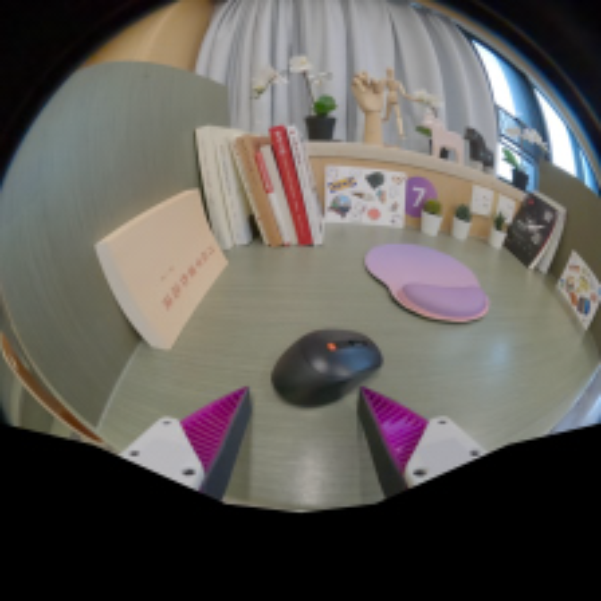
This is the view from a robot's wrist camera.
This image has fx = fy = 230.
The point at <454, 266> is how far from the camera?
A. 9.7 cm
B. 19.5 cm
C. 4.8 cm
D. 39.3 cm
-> D
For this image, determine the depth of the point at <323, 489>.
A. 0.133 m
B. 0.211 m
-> A
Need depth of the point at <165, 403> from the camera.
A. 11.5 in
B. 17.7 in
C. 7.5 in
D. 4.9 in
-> C
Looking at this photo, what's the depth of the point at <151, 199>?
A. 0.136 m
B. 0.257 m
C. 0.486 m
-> B
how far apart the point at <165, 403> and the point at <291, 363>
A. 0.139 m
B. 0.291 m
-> A
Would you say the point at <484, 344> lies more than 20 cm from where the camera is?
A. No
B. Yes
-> B
